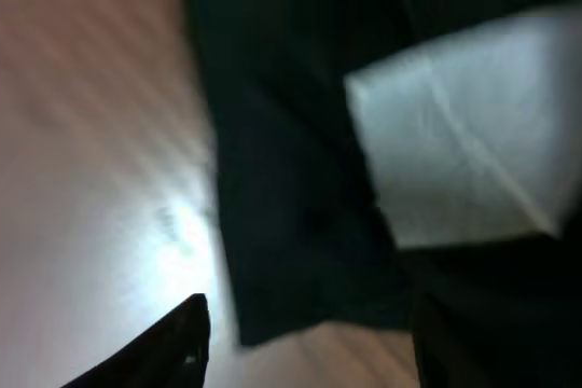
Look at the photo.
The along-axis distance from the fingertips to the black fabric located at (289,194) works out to 71 mm.
